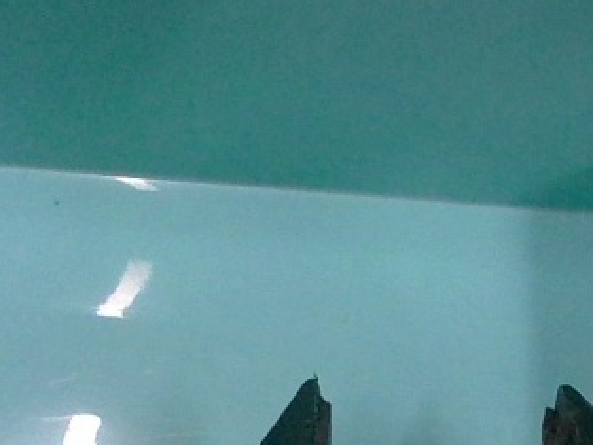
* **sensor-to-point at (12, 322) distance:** 0.143 m
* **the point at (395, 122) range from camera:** 0.128 m
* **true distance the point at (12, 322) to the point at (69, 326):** 0.011 m
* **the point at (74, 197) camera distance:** 0.155 m
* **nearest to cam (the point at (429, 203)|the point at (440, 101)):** the point at (440, 101)
